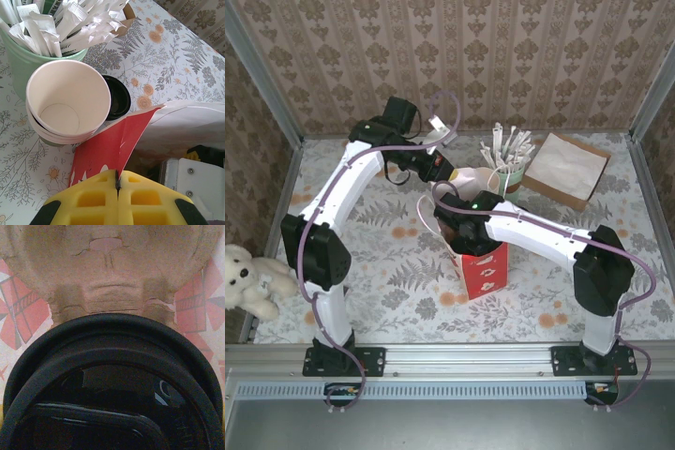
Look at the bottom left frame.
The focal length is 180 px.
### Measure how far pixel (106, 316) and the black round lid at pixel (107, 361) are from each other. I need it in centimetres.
Somewhere around 1.6 cm.

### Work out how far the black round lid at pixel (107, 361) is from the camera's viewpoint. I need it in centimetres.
5.8 cm or so.

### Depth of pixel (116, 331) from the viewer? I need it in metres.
Pixel (116, 331) sits about 0.066 m away.

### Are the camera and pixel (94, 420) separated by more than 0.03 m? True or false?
true

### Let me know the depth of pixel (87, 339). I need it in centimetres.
Approximately 6.5 cm.

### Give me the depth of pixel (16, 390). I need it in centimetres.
The depth is 6.9 cm.

